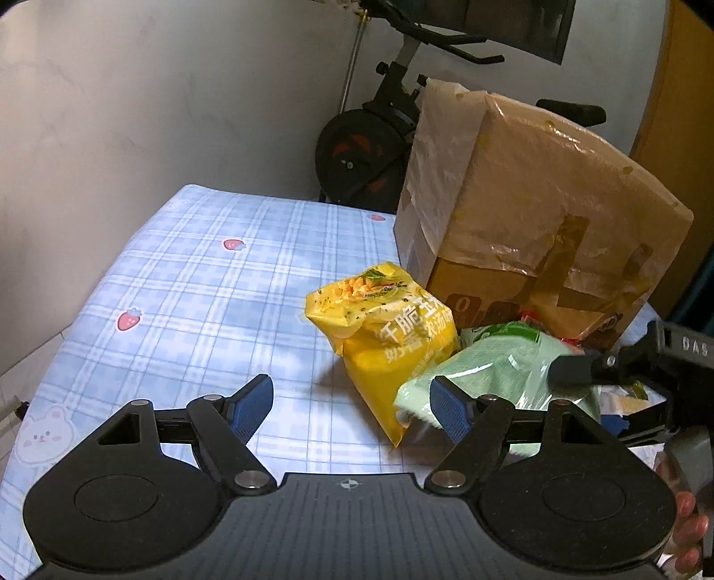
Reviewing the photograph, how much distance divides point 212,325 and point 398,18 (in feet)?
3.692

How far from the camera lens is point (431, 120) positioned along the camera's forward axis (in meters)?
0.294

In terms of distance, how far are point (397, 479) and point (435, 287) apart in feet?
0.767

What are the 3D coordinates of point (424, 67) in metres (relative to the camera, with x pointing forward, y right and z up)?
(1.118, 0.304, 0.988)

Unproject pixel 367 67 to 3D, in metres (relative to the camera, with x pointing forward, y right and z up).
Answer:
(1.240, 0.075, 1.072)

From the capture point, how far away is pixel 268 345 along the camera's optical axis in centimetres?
26.8

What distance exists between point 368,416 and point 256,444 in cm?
8.3

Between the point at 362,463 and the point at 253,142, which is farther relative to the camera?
the point at 253,142

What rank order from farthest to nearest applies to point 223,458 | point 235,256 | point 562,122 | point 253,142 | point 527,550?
point 253,142, point 235,256, point 562,122, point 223,458, point 527,550

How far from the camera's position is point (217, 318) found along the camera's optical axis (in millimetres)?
279

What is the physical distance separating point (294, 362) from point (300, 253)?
0.157 meters

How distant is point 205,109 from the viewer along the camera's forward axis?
84.4cm

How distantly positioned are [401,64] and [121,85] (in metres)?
0.906

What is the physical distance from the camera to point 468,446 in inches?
2.84

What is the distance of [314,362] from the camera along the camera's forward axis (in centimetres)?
26.3

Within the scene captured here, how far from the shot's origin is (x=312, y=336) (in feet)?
0.931

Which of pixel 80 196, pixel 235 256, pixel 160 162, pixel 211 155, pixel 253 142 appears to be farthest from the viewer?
pixel 253 142

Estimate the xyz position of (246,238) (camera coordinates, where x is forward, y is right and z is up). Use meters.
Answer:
(0.385, -0.127, 0.079)

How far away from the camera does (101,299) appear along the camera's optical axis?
0.266 meters

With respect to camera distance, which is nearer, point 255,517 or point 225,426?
point 255,517

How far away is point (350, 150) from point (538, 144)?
114.2 cm

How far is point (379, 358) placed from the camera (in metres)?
0.197

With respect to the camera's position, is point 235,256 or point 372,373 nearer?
point 372,373
